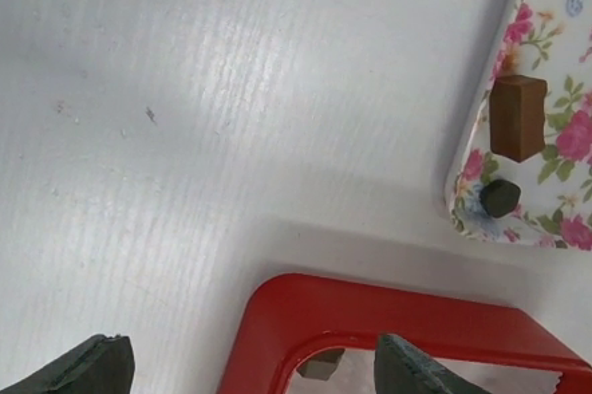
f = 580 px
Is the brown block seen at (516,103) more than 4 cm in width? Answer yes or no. No
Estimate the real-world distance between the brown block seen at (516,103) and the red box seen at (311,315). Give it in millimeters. About 129 mm
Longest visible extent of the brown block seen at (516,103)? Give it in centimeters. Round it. About 4 cm
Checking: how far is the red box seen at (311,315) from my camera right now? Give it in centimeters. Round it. About 25 cm
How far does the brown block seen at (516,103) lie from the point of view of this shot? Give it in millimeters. About 254 mm
